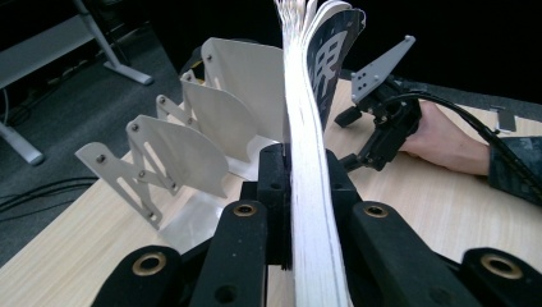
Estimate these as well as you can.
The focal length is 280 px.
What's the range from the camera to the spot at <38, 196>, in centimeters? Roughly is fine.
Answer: ~133 cm
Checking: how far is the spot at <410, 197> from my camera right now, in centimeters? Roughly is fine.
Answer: ~37 cm
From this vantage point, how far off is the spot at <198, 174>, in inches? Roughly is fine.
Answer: ~14 in
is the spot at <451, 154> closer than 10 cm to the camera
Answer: No
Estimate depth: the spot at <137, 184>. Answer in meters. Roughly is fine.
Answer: ~0.33 m
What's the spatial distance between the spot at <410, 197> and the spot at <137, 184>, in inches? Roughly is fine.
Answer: ~14 in
